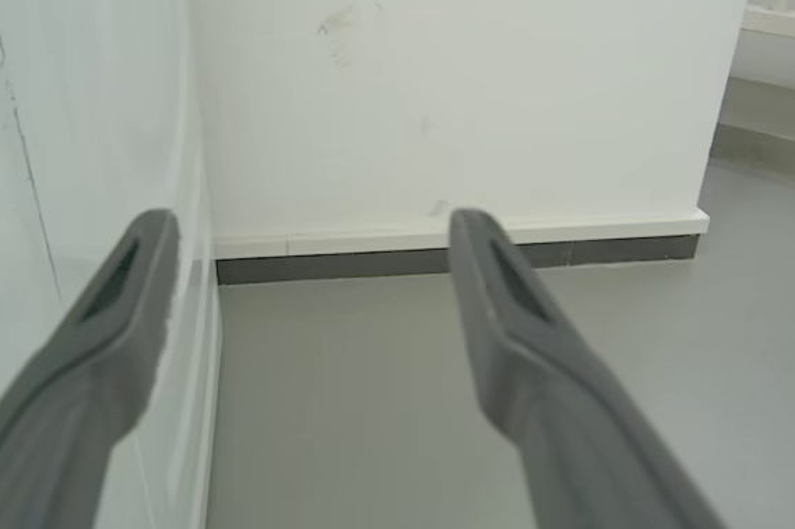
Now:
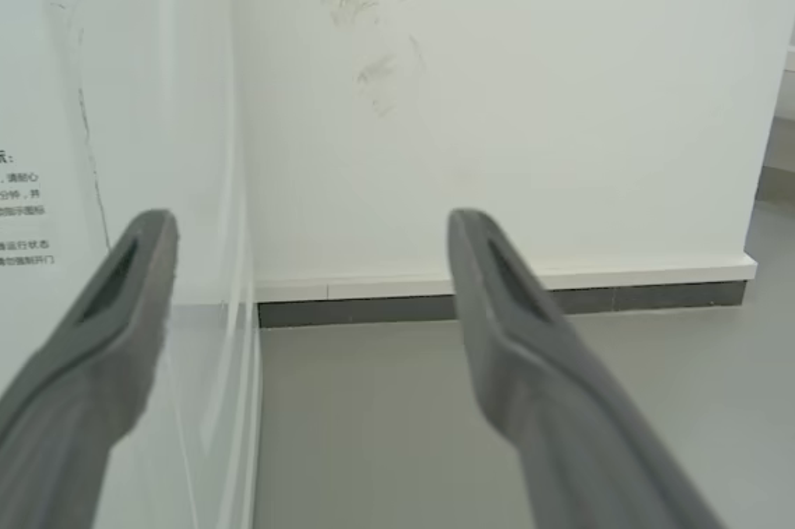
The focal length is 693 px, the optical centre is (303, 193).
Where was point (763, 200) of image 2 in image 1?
[717, 157]
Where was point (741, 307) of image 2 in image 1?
[693, 261]
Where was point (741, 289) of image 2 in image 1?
[693, 243]
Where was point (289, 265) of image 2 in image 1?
[248, 221]
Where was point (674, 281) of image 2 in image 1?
[629, 236]
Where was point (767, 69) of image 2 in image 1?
[725, 24]
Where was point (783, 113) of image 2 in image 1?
[738, 73]
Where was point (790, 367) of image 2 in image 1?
[739, 319]
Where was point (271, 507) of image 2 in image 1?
[229, 461]
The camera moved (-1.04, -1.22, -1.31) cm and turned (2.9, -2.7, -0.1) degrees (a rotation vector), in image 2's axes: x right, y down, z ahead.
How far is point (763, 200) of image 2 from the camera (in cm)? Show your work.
Same point in image 1: (717, 157)
Lens distortion: small
With the camera's turn undone = (717, 157) rotated by (-2.9, 2.7, 0.1) degrees = (762, 192)
Disparity in y = 192 − 200 = -8 px, too small to triangulate
Depth ≈ 127.2 cm
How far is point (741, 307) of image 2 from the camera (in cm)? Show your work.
Same point in image 1: (693, 261)
Lens distortion: small
With the camera's turn undone = (693, 261) rotated by (-2.9, 2.7, 0.1) degrees = (740, 300)
Disparity in y = 300 − 307 = -7 px, too small to triangulate
Depth ≈ 98.6 cm
